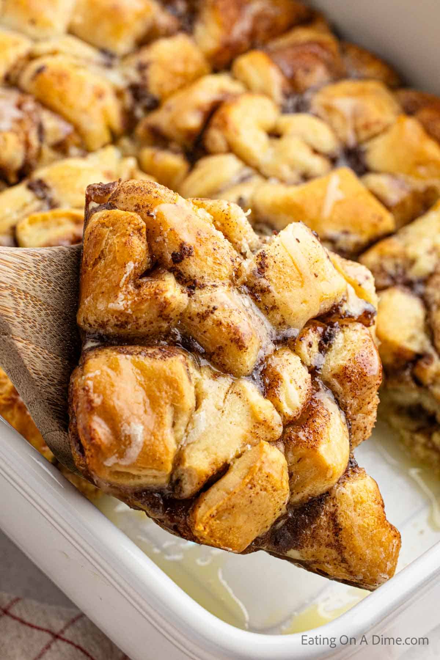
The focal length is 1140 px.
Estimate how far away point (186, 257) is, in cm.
29.8
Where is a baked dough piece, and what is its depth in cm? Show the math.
Pixel: (228, 379)
Edges: (109, 184), (367, 587)
Apparent span = √((367 − 109)² + (587 − 184)²) = 479 px
Physical span ≈ 12.5 cm
Distance from the camera = focal length × physical span ÷ apparent span = 1140 × 12.5 ÷ 479 = 29.7 cm
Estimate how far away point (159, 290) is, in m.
0.29
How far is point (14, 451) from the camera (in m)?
0.30
